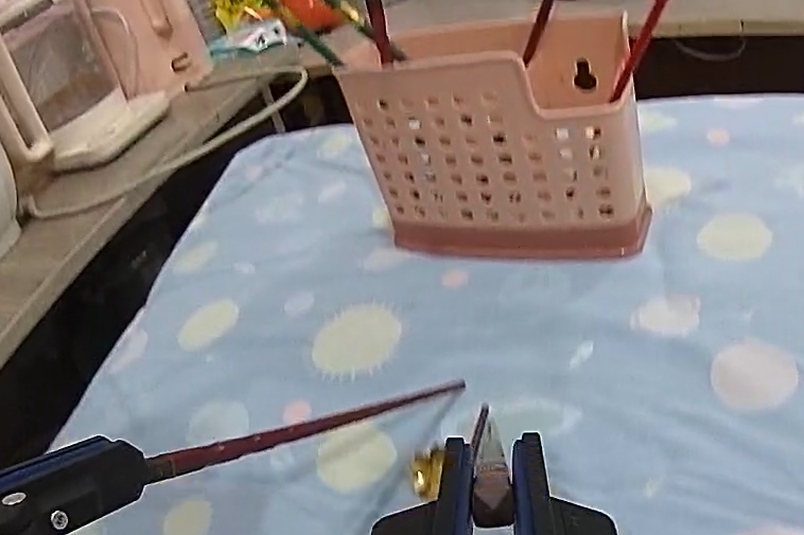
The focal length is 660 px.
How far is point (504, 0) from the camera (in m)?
0.84
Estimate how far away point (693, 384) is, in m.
0.33
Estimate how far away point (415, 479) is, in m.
0.32
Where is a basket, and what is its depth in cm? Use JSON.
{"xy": [493, 157], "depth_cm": 39.8}
